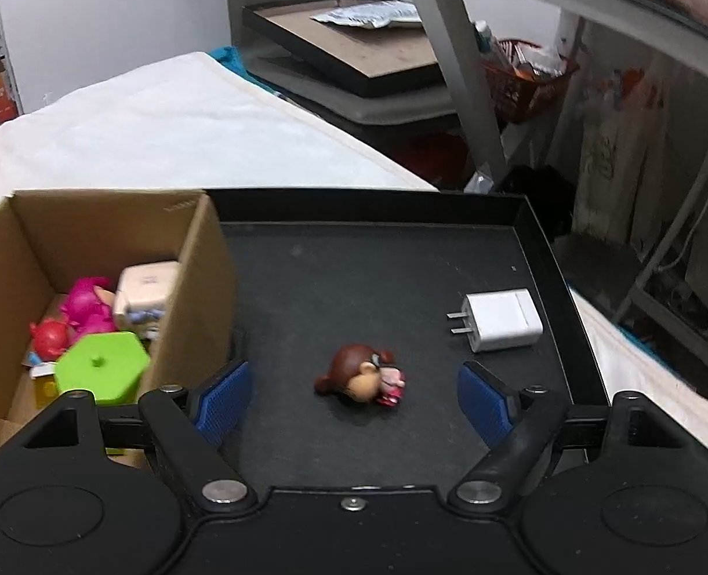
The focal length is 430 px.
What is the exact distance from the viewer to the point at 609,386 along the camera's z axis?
0.822ft

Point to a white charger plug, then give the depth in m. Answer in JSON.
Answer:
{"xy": [501, 320], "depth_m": 0.267}

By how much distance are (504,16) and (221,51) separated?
543 millimetres

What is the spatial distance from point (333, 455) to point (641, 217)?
557 millimetres

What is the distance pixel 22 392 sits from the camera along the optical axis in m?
0.219

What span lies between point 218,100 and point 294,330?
385 millimetres

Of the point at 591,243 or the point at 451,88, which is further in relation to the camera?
the point at 591,243

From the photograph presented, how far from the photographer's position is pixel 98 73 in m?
1.242

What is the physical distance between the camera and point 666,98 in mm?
434

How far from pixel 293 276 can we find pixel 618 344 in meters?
0.244

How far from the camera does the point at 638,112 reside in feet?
1.500

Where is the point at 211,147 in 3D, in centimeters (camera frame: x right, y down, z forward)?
(-15.6, -15.1, 43.6)

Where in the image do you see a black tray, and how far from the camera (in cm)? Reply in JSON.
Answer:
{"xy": [370, 258], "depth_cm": 32.4}

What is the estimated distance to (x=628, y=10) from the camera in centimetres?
20.9

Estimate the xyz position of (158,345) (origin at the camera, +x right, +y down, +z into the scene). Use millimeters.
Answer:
(-76, 23, 156)

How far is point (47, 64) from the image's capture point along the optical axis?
42.85 inches

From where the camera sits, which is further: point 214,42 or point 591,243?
point 214,42

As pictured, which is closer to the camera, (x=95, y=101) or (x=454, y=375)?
(x=454, y=375)

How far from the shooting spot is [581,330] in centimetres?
25.0
